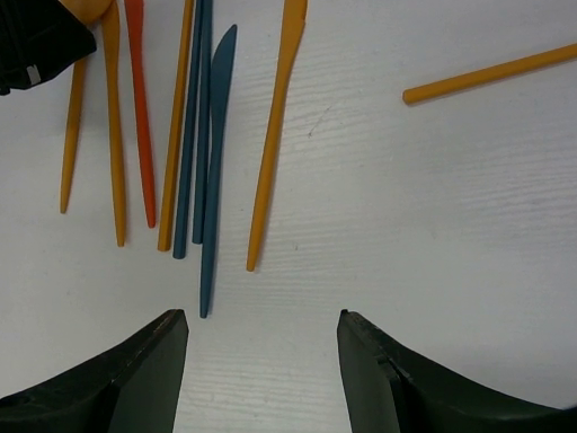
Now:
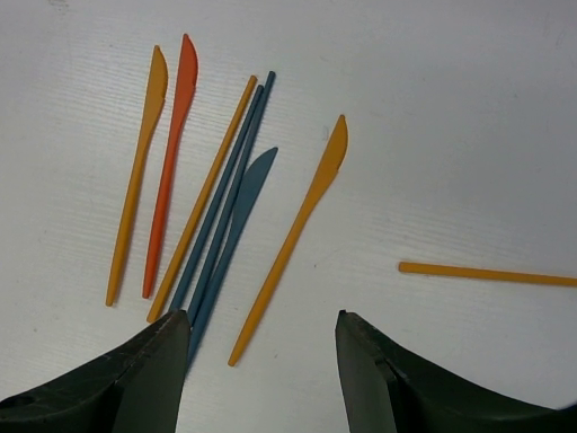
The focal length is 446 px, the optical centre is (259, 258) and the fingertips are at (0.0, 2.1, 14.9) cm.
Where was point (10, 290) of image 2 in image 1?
[39, 261]
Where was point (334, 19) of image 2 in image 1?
out of view
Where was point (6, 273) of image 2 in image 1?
[32, 246]
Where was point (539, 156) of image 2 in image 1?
out of view
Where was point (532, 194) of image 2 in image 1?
out of view
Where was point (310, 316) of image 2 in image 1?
[320, 192]
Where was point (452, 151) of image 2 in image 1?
out of view
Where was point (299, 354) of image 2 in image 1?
[319, 239]
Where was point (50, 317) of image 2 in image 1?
[77, 276]
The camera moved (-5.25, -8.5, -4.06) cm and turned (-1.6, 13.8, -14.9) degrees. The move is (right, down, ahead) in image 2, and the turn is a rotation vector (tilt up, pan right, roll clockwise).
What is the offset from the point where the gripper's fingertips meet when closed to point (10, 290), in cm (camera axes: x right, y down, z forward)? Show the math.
Match in image 1: (39, 261)
Lens distortion: small
Without the rotation = (39, 261) rotated by (1.6, -13.8, 14.9) degrees = (-105, 166)
Parallax in y = 166 - 290 = -124 px
Pixels from centre = 166 - 258 = -92 px
Depth = (focal length * move down - pixels from centre * move ahead) / parallax = (446 * (-8.5) - (-92) * (-4.06)) / (-124) = (-3791 - 373.52) / (-124) = -4164.52 / (-124) = 33.6 cm
Right of the camera: about -19.0 cm
Down from the camera: about 2.4 cm
From the fingertips = (right, down, depth) - fingertips = (-19.0, 2.4, 33.6) - (0.0, 2.1, 14.9) = (-19.0, 0.3, 18.7) cm
If I closed now, would that point be between the fingertips? no
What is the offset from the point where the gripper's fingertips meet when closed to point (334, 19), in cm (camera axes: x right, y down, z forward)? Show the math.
Match in image 1: out of view, so can't triangulate
Depth by eye: about 29.8 cm
Right of the camera = (x - centre x) * depth / focal length = (334 - 259) * 29.8 / 446 = 5.0 cm
Down from the camera = (y - centre y) * depth / focal length = (19 - 258) * 29.8 / 446 = -16.0 cm
From the fingertips = (right, down, depth) - fingertips = (5.0, -16.0, 29.8) - (0.0, 2.1, 14.9) = (5.0, -18.1, 14.9) cm
If I closed now, would that point be between the fingertips? no
